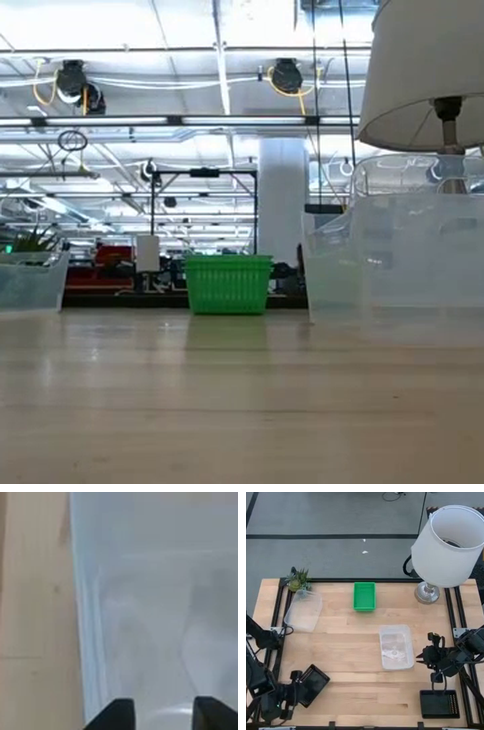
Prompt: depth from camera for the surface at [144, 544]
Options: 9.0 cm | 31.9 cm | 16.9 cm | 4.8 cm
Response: 31.9 cm

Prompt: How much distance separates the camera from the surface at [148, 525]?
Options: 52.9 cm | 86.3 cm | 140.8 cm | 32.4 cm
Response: 32.4 cm

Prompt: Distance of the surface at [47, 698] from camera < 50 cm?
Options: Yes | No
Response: Yes

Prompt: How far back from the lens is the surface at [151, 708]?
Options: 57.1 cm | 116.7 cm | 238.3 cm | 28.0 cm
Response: 28.0 cm

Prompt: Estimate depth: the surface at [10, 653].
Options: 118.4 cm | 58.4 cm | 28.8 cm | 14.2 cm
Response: 28.8 cm

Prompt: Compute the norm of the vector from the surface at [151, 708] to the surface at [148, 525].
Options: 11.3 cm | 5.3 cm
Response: 11.3 cm

